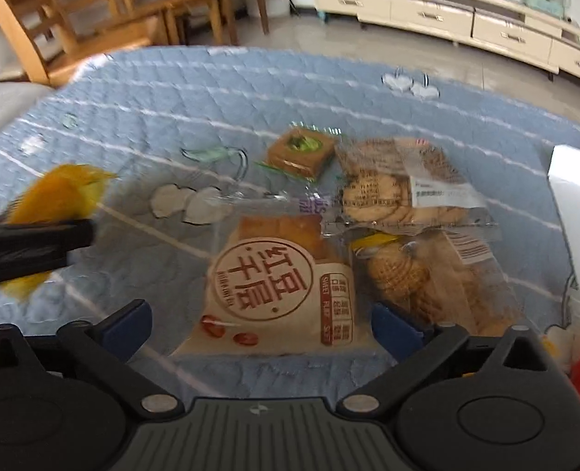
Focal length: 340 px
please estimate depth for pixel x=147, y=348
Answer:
15.8 centimetres
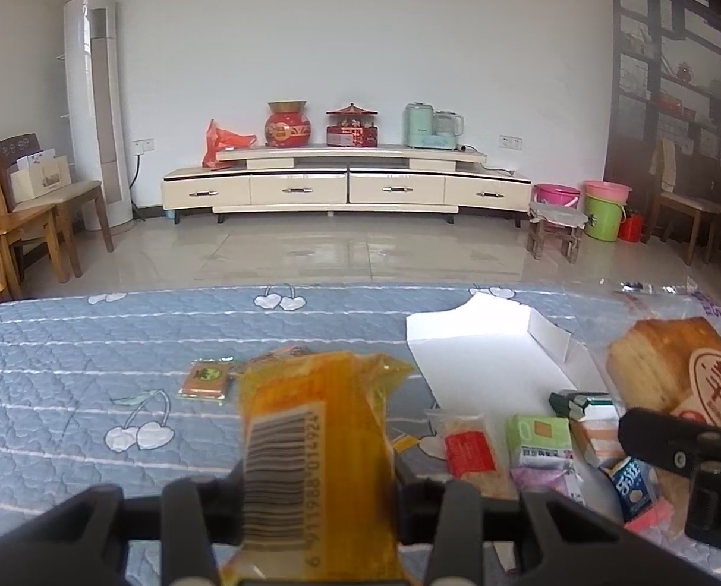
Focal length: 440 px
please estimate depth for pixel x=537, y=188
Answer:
259.3 centimetres
